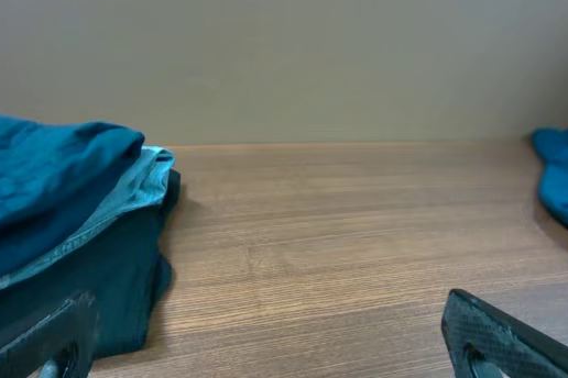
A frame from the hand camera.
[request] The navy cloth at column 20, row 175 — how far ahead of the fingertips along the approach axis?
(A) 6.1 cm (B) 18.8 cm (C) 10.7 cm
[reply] B
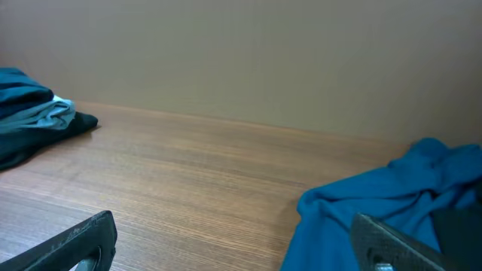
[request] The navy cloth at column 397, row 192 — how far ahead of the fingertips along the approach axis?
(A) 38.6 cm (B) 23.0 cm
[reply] B
